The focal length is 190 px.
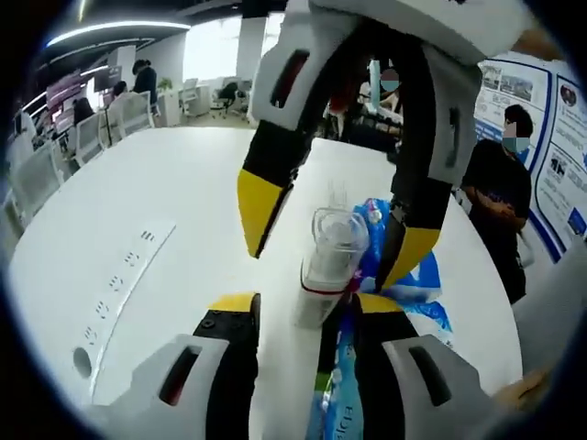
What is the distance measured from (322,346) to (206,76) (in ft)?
17.091

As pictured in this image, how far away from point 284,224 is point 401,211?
18.7 cm

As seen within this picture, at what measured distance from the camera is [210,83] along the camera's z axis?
3.353 m

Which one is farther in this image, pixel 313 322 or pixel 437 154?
pixel 313 322

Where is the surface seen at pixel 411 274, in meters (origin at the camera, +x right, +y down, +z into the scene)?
(0.098, 0.055, 0.149)

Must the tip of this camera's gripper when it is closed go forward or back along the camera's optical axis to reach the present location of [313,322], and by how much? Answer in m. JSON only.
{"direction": "forward", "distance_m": 0.020}

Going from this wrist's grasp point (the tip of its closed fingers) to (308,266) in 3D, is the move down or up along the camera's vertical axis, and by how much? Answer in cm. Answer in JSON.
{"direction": "up", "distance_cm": 2.2}

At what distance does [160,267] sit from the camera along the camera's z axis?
175mm

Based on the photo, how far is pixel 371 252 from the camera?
17.6 cm

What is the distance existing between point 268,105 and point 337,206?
24.8 cm

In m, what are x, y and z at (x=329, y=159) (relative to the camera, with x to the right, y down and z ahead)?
(0.065, -0.126, 0.445)

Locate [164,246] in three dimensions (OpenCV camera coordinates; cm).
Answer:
(-17.3, 4.2, 19.8)

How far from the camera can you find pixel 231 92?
3316 mm

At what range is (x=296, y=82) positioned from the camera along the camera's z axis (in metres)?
0.064

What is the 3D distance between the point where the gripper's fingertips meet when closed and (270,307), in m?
0.066

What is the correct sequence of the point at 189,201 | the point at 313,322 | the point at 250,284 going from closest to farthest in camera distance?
the point at 313,322 → the point at 250,284 → the point at 189,201

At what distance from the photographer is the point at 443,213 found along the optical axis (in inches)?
3.08

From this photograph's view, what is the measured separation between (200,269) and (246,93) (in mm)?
4273

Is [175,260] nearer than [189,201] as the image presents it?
Yes

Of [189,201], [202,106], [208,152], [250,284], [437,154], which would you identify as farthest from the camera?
[202,106]

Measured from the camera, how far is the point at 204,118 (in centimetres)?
327.9

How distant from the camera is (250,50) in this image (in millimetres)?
3111

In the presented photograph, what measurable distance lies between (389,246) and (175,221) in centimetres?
26.4

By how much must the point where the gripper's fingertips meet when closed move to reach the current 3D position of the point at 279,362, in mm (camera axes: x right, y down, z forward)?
(-17, 76, 4)

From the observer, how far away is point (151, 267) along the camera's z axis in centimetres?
17.2

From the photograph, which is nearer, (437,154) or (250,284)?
(437,154)

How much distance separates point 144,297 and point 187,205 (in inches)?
6.19
